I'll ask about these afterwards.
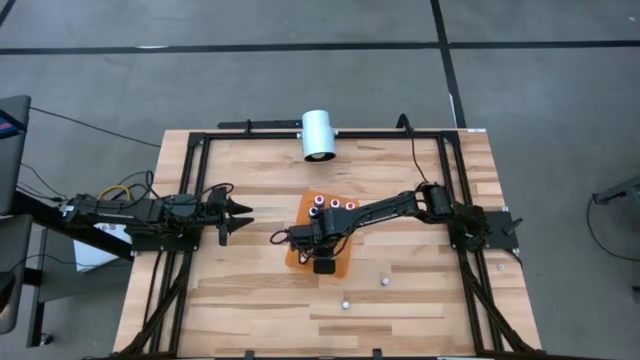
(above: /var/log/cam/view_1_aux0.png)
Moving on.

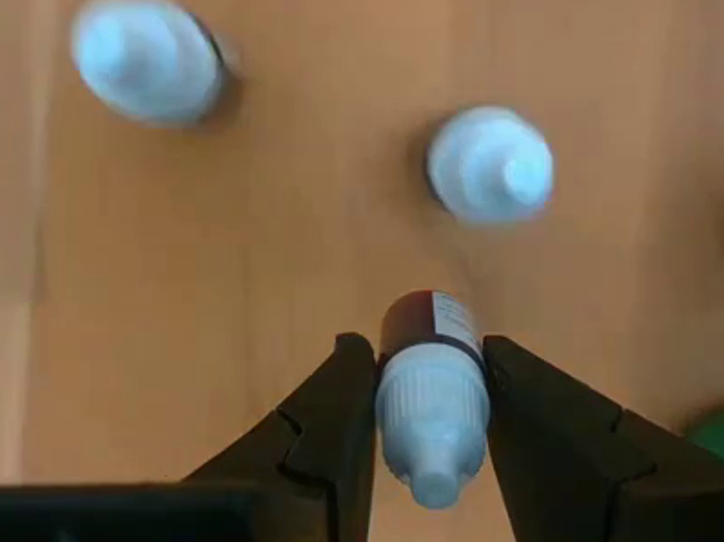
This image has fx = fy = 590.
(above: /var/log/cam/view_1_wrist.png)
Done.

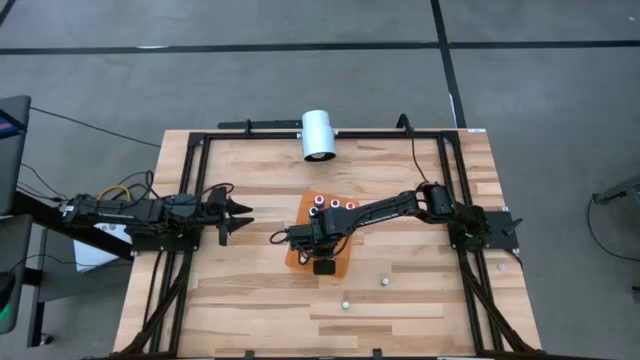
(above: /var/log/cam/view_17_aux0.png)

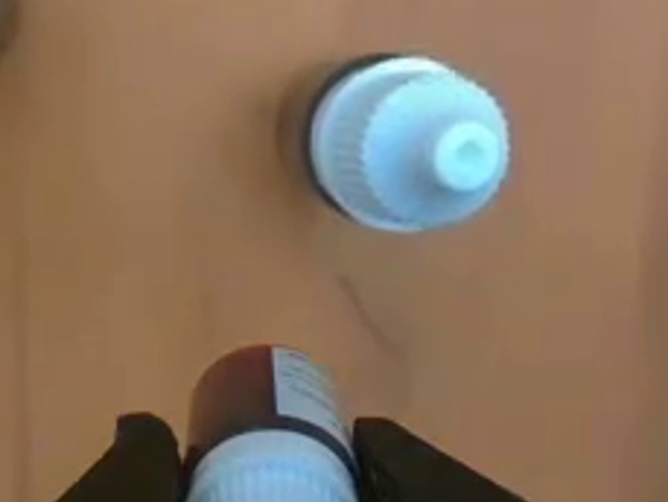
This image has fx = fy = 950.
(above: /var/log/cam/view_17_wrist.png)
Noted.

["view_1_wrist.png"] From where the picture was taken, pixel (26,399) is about 132 millimetres away.
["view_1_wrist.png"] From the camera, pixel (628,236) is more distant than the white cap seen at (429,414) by 41 millimetres.
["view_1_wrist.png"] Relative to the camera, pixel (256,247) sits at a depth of 126 millimetres.
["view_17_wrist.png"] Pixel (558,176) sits 135 millimetres from the camera.
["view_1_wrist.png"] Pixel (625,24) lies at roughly 117 millimetres from the camera.
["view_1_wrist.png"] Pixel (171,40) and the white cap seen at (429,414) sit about 63 millimetres from each other.
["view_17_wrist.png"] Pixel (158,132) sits 123 millimetres from the camera.
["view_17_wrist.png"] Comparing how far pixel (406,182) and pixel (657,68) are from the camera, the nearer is pixel (406,182).
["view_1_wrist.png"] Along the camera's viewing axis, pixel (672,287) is 132 millimetres out.
